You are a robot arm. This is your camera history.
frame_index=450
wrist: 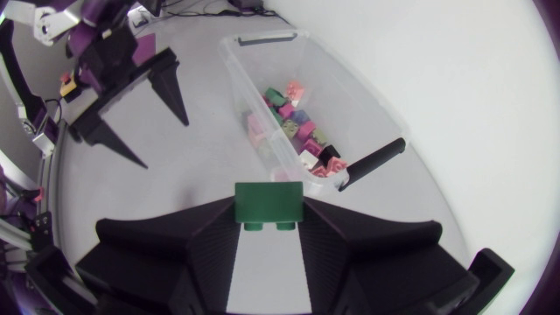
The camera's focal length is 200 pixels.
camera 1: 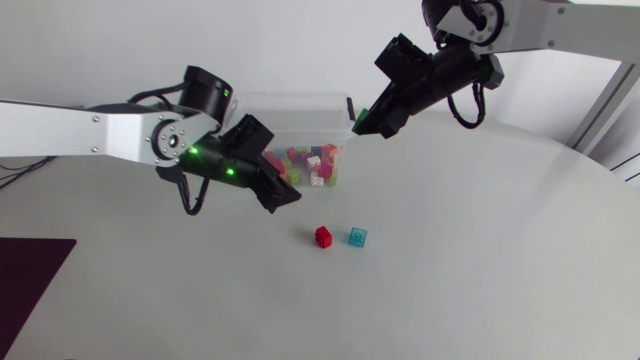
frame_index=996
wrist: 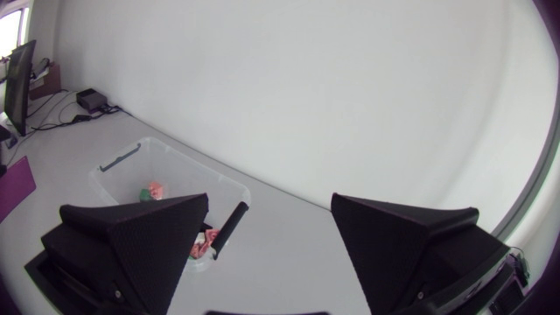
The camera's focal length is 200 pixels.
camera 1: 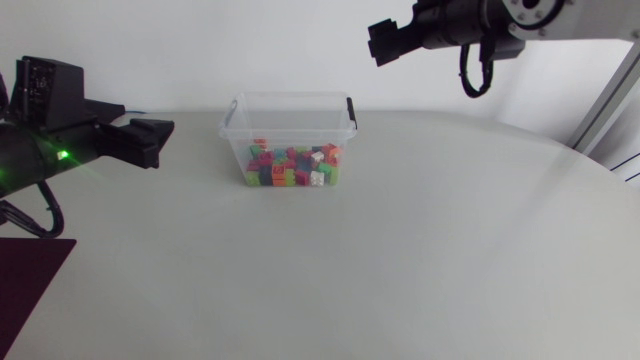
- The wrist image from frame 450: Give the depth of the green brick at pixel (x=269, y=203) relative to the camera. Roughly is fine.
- about 10cm
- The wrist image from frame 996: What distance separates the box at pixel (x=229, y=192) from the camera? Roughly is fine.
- about 37cm
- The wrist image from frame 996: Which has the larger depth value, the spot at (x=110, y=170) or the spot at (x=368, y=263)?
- the spot at (x=110, y=170)
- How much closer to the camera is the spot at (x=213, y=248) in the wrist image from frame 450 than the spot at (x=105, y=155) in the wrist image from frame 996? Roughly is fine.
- 45cm
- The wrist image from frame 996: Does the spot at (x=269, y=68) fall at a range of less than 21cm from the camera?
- nope
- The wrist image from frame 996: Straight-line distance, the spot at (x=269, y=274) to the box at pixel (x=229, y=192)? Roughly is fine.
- about 22cm
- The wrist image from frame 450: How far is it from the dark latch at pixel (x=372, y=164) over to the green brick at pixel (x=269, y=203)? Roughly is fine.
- about 13cm
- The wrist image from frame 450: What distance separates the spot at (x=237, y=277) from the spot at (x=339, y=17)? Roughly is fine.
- about 74cm
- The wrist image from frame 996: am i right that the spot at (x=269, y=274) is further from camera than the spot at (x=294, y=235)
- nope
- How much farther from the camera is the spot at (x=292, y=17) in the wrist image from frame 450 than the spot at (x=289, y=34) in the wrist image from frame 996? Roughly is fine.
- 27cm
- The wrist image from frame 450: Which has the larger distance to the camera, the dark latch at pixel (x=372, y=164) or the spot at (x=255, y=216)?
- the dark latch at pixel (x=372, y=164)
